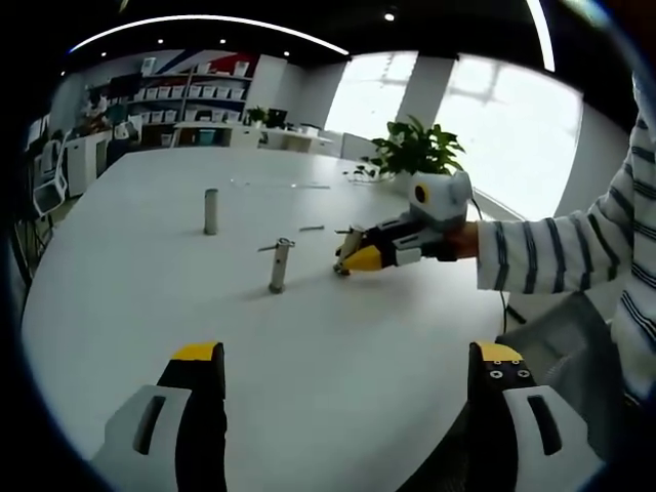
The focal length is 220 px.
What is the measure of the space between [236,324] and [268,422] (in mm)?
98

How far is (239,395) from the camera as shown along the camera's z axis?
0.411 ft

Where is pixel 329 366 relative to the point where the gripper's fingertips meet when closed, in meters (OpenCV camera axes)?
(-0.016, 0.045, 0.060)

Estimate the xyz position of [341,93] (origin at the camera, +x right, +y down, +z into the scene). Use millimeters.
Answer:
(-24, -3154, 3531)

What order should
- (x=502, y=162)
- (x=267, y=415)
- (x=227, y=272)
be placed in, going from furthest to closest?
(x=502, y=162) > (x=227, y=272) > (x=267, y=415)

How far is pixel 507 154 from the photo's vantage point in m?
1.725

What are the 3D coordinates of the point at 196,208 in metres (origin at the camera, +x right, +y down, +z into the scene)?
(-0.268, -0.077, 0.325)

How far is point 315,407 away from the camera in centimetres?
13.8

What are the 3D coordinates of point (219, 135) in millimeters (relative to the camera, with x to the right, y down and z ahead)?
(-2706, -2531, 3719)

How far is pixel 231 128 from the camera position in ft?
7.275

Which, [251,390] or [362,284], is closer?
[251,390]

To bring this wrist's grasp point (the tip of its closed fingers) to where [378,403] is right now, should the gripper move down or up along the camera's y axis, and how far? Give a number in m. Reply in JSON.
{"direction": "down", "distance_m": 0.074}

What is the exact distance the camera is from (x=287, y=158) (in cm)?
90.6

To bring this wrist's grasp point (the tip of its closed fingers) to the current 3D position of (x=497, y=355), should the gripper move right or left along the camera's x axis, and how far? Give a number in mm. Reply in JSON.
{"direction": "right", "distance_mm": 74}

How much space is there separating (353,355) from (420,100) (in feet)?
10.497

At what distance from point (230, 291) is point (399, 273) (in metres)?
0.255

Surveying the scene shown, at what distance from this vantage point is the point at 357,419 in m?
0.136

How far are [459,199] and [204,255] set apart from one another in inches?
13.11

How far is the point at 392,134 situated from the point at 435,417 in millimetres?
1022

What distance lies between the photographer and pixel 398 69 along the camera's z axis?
2527 millimetres

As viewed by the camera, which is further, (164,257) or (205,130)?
(205,130)

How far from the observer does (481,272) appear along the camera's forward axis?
0.268 m

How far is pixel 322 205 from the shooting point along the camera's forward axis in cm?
50.6

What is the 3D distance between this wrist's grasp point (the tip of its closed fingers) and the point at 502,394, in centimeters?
8.6

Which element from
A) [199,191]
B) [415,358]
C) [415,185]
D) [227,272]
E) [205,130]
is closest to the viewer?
[415,358]

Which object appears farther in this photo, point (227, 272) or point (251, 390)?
point (227, 272)

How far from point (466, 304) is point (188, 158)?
91.6 cm
